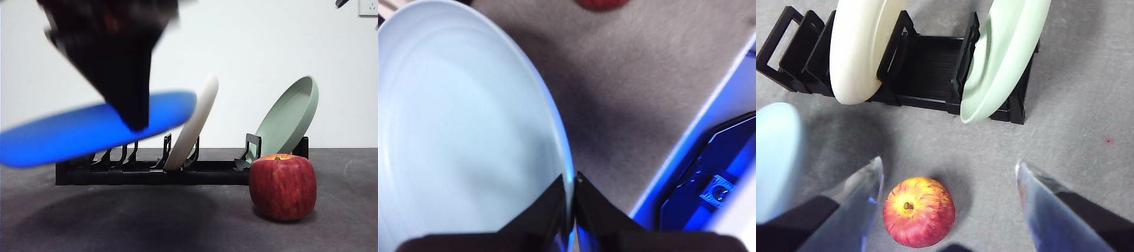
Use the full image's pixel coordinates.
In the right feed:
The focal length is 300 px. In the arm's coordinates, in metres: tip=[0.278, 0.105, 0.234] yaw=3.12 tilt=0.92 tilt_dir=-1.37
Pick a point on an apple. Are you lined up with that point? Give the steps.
Apple: at (918, 211)
Going straight down, the gripper lands at: (1003, 234)
Gap right in the picture ~ -0.076 m
Gap up in the picture ~ 0.015 m
Picture right, in the arm's axes = (cos(yaw), sin(yaw)) = (cos(3.12), sin(3.12)) = (-1.000, 0.022)
Picture up, in the arm's axes = (-sin(yaw), cos(yaw)) = (-0.022, -1.000)
Move = gap right * picture right + gap up * picture up = -0.076 * (-1.000, 0.022) + 0.015 * (-0.022, -1.000) = (0.076, -0.017) m
Goal = tip + move = (0.278, 0.105) + (0.076, -0.017) = (0.354, 0.088) m
Length of the move = sqrt(0.076**2 + (-0.017)**2) = 0.078 m
Lined up (within 0.02 m)? 0.078 >= 0.02, so no
